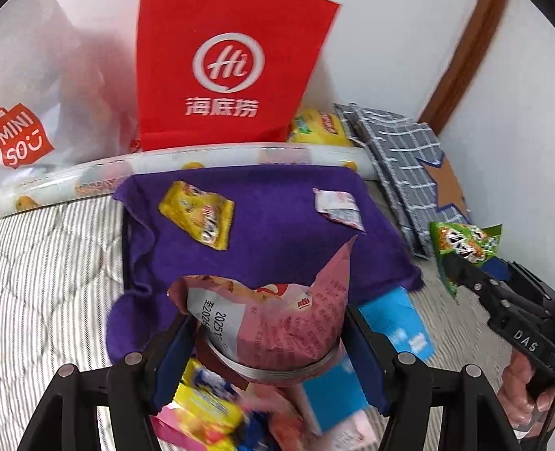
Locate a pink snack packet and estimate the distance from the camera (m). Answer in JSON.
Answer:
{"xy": [274, 319], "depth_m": 0.088}

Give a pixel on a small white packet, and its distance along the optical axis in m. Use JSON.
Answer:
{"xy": [339, 205], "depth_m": 0.341}

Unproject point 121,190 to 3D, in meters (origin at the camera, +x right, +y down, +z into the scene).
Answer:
(-0.176, -0.043, 0.242)

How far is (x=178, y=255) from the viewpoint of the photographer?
0.828ft

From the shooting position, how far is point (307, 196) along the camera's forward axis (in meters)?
0.355

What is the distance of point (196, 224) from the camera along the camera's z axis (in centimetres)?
25.1

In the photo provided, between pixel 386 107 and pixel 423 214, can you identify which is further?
pixel 386 107

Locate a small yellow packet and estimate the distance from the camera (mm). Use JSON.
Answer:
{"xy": [196, 218], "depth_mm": 248}

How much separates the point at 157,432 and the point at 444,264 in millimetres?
254

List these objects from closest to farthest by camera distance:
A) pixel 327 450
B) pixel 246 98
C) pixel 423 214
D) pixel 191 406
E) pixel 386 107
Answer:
pixel 191 406
pixel 327 450
pixel 246 98
pixel 423 214
pixel 386 107

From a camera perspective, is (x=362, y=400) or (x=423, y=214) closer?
(x=362, y=400)

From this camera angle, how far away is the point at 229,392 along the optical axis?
149mm

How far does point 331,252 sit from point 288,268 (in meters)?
0.066

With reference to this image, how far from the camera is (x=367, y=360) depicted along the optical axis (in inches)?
2.84

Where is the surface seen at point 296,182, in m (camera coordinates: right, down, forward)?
(0.028, -0.062, 0.358)

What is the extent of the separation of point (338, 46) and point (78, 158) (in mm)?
474

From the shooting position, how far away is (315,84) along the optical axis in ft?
1.456

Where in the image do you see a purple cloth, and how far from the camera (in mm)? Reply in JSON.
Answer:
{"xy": [274, 205], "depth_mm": 333}

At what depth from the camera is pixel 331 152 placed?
1.252 feet

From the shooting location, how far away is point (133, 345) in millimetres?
155

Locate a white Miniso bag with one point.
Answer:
(25, 124)

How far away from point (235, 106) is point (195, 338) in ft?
0.993
